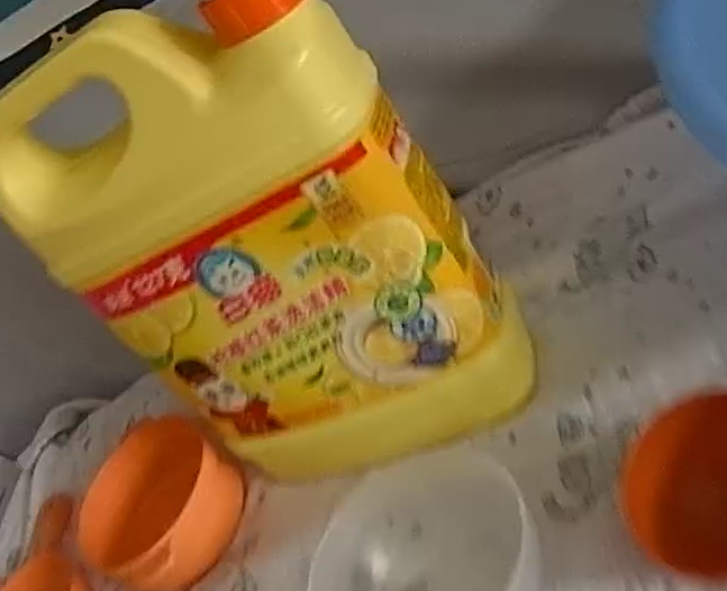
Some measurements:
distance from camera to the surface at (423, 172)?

12.4 in or so.

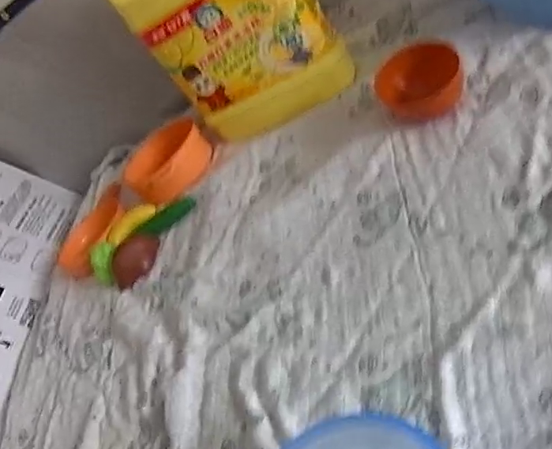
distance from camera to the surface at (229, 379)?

14.2 in or so.

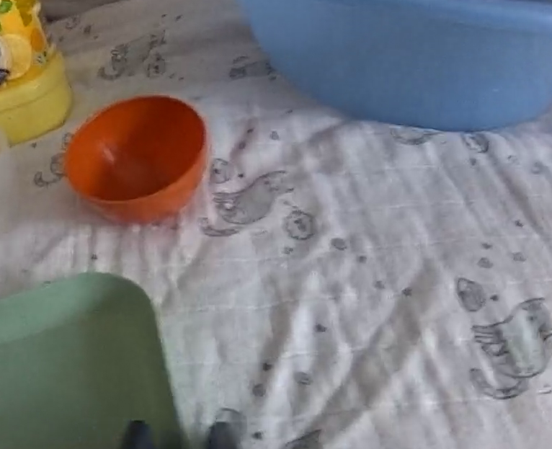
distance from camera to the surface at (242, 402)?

6.9 in or so.

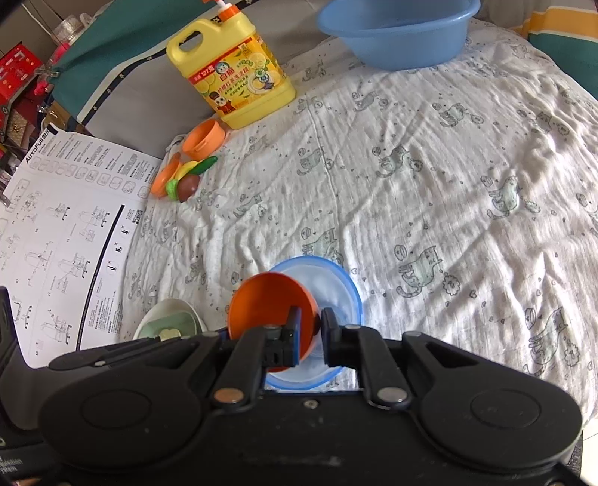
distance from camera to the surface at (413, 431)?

1.7 in or so.

